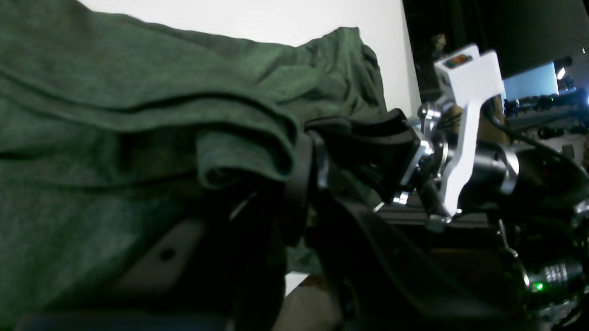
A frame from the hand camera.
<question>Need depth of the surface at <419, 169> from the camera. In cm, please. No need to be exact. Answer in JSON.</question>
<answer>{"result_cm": 21}</answer>
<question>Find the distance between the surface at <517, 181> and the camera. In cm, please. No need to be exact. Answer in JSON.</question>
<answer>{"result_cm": 21}</answer>
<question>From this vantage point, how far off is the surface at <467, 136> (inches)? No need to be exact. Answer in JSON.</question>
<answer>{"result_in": 8}</answer>
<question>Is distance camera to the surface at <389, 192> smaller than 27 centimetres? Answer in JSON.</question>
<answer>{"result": true}</answer>
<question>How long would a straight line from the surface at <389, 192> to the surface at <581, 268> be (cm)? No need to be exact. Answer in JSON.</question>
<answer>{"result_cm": 17}</answer>
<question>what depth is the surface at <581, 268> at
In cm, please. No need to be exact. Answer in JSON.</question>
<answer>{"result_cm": 21}</answer>
